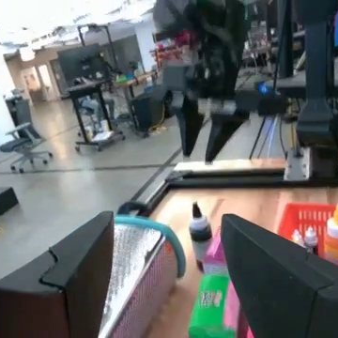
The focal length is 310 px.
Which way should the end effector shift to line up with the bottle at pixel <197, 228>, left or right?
Right!
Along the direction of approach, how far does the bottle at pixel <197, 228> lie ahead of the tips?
31.4 centimetres more.
